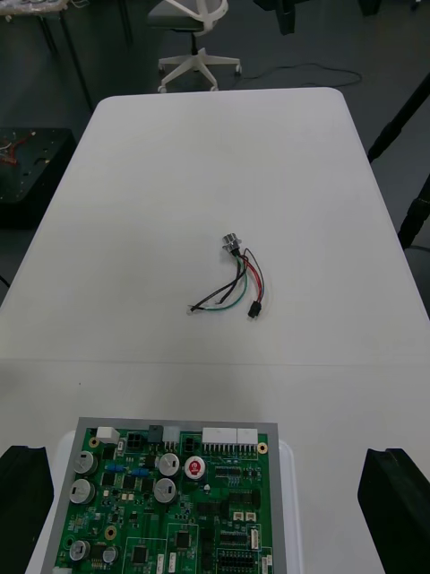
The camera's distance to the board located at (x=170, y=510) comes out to 29 centimetres.
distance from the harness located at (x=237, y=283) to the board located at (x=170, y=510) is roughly 39 centimetres
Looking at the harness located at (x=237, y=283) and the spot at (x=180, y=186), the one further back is the spot at (x=180, y=186).
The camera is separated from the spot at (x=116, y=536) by 29 centimetres.
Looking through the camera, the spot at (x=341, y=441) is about 45 centimetres away.
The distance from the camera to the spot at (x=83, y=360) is 55 centimetres.
